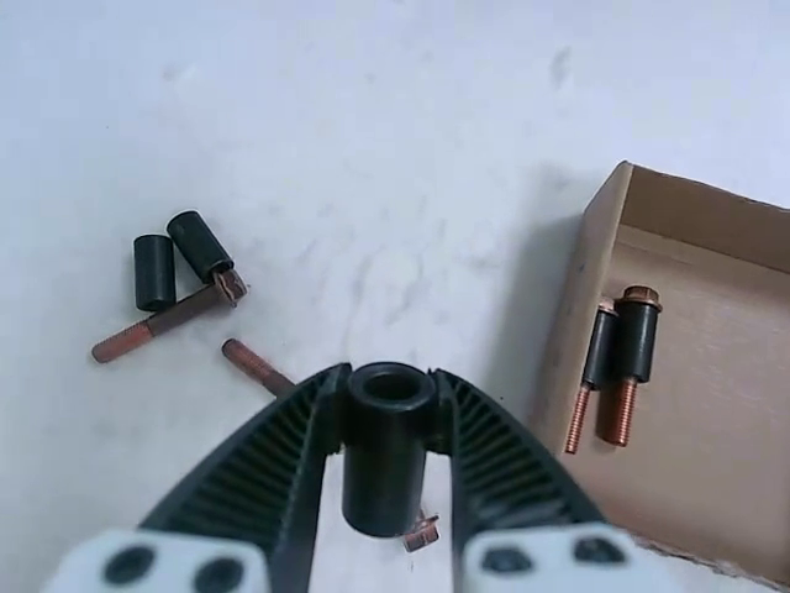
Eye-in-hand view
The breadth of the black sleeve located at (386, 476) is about 18 millimetres.
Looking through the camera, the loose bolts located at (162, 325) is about 261 millimetres away.
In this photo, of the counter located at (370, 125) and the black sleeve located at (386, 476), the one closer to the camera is the black sleeve.
